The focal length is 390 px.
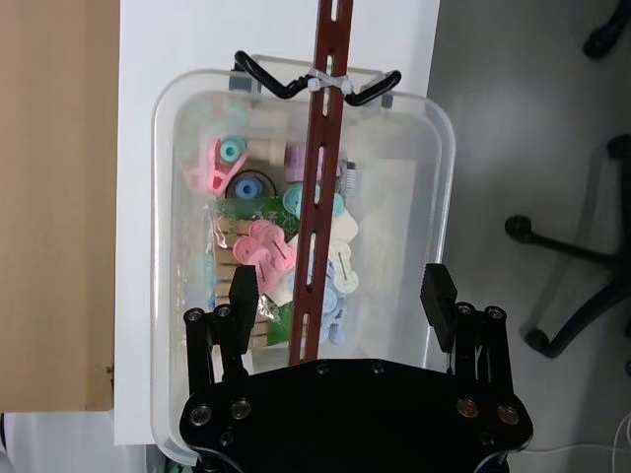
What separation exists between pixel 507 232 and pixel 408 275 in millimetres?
777

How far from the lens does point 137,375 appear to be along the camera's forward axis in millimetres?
402

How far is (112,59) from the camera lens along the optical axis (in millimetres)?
374

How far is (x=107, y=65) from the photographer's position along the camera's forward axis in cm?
37.4

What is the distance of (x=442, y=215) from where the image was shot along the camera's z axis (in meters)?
0.263

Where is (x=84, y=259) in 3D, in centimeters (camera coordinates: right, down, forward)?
(-24.3, 2.4, 40.6)

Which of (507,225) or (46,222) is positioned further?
(507,225)

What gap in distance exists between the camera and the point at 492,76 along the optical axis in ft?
3.246

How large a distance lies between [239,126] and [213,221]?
0.090 metres

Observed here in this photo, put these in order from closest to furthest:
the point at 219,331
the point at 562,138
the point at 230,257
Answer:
1. the point at 219,331
2. the point at 230,257
3. the point at 562,138

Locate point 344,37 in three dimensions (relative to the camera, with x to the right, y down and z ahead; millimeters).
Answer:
(17, -110, 212)

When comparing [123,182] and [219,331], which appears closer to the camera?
[219,331]

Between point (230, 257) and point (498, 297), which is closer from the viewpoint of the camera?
point (230, 257)

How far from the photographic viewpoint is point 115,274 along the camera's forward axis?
15.06 inches

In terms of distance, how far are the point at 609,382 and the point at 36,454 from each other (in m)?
1.547

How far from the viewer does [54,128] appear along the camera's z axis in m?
0.375

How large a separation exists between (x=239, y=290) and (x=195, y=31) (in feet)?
0.958

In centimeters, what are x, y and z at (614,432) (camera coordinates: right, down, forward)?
(102.2, 66.4, 130.4)

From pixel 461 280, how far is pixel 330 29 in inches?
38.73

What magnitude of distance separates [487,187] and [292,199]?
2.736 ft

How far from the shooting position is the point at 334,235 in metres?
0.388

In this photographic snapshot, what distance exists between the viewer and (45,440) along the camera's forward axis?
0.577 metres

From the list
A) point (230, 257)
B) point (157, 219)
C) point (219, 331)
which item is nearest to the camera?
point (219, 331)
